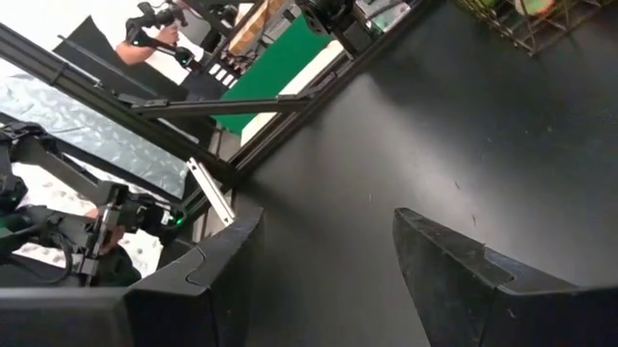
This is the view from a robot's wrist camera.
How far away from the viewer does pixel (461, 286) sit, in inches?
roughly 2.7 in

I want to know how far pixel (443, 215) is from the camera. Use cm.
roughly 28.2 cm

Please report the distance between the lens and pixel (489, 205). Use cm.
roughly 25.7 cm

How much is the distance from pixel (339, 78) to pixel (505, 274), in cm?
roughly 49.5 cm

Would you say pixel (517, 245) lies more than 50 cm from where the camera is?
no

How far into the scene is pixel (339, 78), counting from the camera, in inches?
roughly 20.7 in

